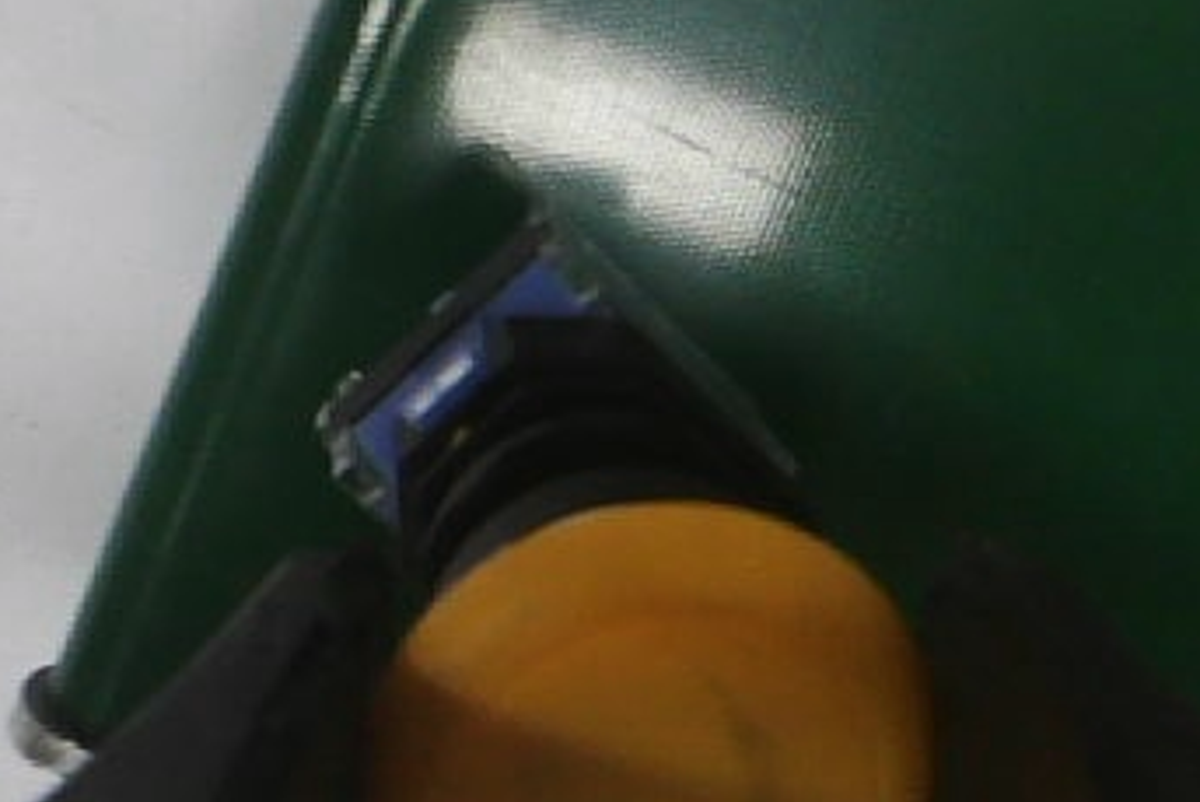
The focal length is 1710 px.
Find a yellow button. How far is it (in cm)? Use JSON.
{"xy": [648, 775], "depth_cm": 10.9}
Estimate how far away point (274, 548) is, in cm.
20.1
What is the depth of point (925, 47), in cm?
20.4
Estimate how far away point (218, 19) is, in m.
0.258
